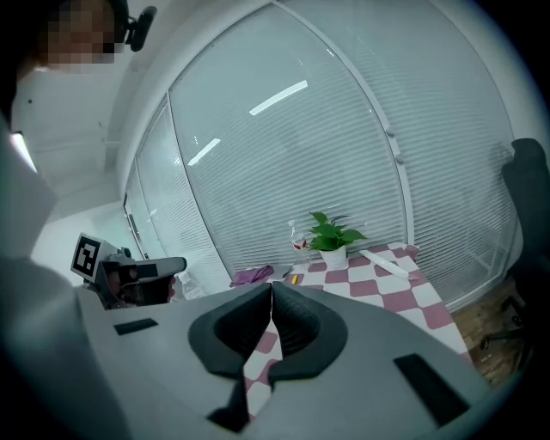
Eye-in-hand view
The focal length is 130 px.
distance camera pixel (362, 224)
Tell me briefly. It's about 0.501m away.
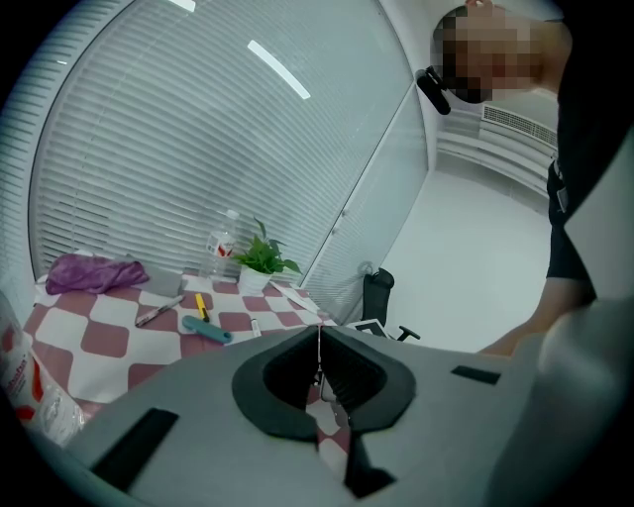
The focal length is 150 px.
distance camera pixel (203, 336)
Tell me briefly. It's about 0.233m away.
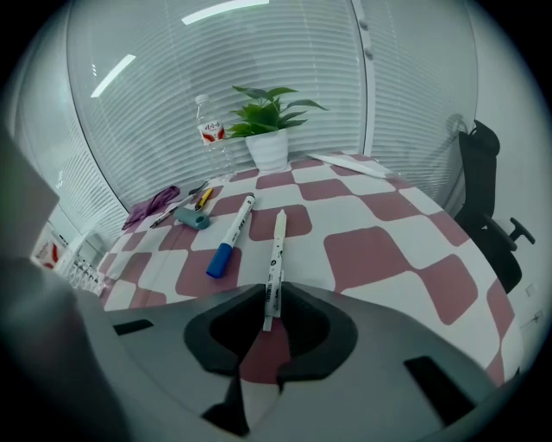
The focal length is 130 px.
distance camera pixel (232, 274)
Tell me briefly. It's about 0.131m away.
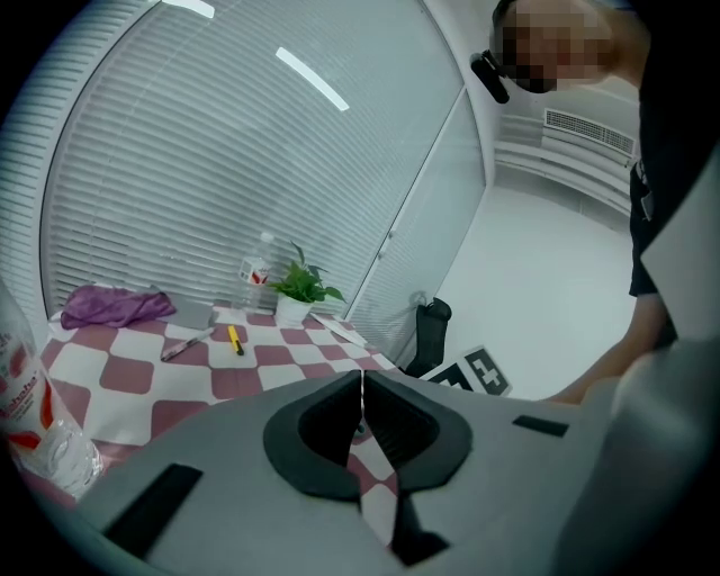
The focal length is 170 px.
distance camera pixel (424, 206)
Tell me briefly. It's about 0.894m away.
